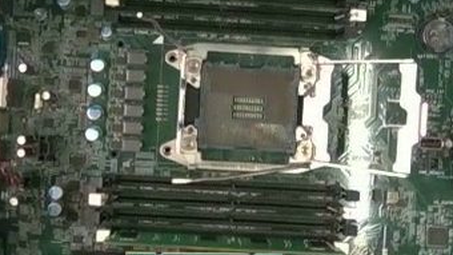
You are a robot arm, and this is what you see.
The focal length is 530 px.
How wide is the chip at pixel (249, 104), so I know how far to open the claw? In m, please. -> Approx. 0.059 meters.
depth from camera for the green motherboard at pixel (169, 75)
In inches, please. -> Approx. 12.6 inches.
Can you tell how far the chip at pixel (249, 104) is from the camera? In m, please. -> Approx. 0.319 meters.
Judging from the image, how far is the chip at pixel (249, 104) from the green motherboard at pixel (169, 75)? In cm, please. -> Approx. 5.1 centimeters.
